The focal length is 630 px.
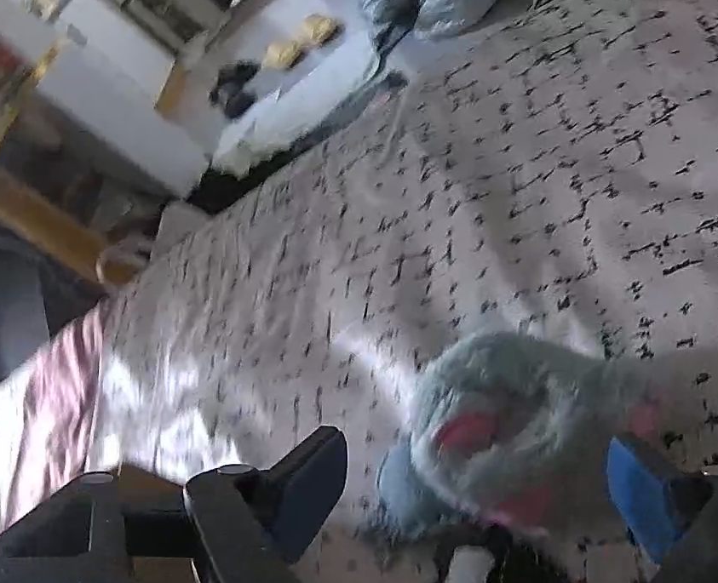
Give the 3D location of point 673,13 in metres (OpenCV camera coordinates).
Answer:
(0.183, -0.171, 0.323)

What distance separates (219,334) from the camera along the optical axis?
1.670 ft

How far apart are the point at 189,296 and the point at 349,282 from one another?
221 millimetres

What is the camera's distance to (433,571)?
26.5 centimetres

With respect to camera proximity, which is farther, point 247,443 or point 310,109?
point 310,109

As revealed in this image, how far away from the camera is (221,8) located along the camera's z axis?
9.843 feet

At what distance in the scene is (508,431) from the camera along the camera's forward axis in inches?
8.48

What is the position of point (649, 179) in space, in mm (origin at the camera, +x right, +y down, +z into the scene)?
(146, -58, 295)

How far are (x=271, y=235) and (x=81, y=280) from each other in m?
1.079

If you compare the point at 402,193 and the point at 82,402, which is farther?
the point at 82,402

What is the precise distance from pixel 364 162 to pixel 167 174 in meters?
1.456

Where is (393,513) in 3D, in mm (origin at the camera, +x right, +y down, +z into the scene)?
(14, 105, 288)

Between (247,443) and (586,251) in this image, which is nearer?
(586,251)

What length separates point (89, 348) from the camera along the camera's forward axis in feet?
2.351

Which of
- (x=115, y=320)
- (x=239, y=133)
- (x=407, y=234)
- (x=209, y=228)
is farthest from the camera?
(x=239, y=133)

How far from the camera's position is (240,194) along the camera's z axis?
143.5 cm

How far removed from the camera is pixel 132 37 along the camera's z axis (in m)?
2.676

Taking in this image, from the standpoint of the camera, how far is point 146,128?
179.9 cm

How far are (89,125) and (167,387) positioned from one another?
4.380 ft

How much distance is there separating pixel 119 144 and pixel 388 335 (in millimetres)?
1565

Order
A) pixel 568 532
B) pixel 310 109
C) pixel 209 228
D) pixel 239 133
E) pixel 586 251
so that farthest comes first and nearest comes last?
pixel 239 133 > pixel 310 109 > pixel 209 228 > pixel 586 251 > pixel 568 532

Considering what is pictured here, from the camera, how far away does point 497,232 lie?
13.77 inches

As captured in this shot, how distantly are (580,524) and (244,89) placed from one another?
6.894 ft
